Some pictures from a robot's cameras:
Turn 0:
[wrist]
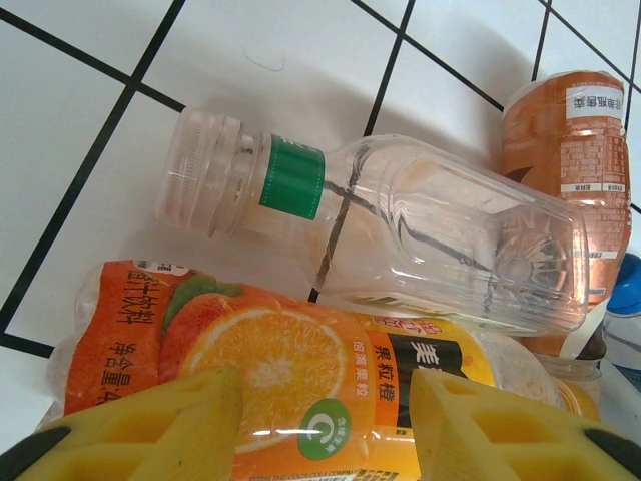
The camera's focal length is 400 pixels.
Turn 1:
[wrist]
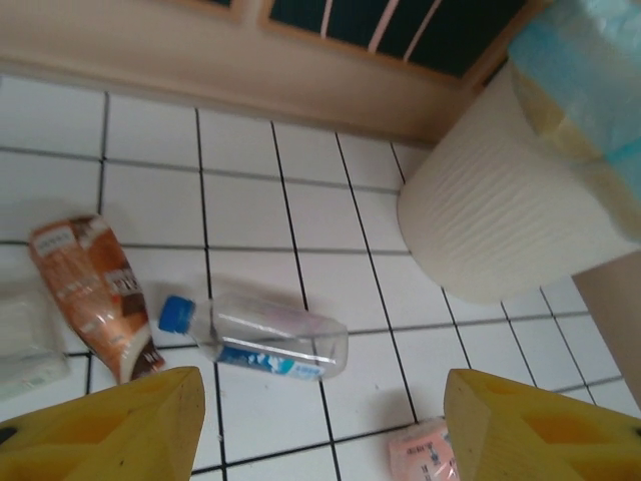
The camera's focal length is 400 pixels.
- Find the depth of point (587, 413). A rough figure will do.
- 7 cm
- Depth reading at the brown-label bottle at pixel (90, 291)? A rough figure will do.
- 29 cm
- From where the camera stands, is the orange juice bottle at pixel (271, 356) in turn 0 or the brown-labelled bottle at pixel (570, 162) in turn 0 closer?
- the orange juice bottle
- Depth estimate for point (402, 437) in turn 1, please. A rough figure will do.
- 35 cm
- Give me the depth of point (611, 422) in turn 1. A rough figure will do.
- 7 cm
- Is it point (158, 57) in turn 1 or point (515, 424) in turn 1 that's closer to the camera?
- point (515, 424) in turn 1
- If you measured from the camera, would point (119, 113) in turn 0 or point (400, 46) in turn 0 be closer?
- point (119, 113) in turn 0
